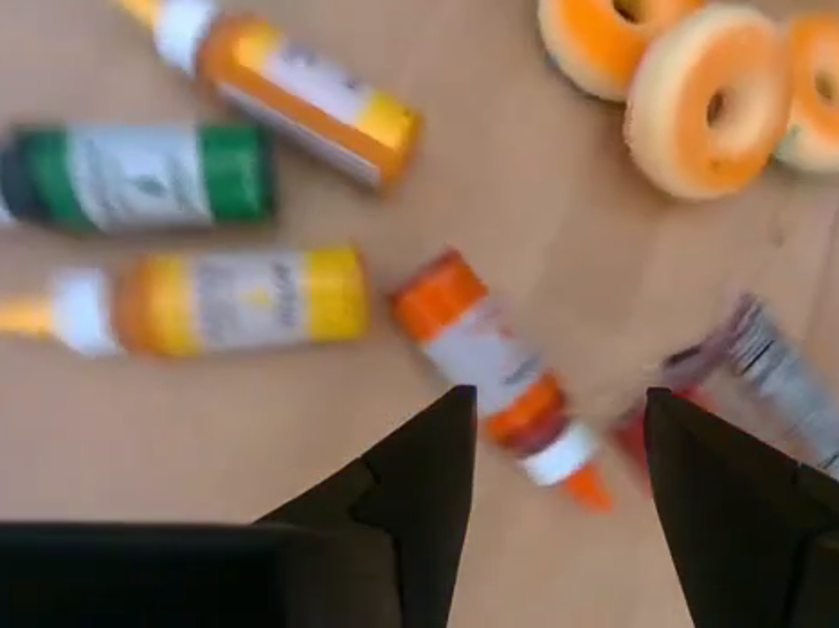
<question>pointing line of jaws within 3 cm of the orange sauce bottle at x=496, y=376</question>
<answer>Nope</answer>
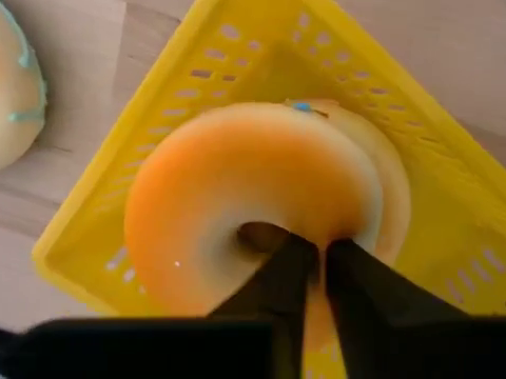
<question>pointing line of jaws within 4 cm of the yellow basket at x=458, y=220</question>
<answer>Nope</answer>
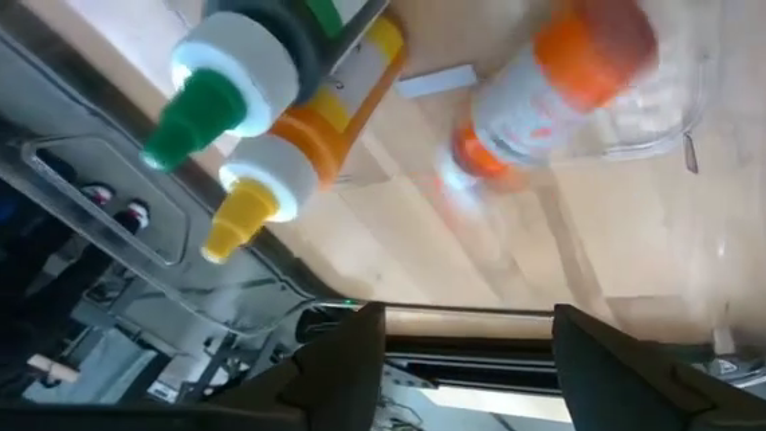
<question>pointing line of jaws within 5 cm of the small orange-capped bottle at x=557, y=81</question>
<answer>Nope</answer>
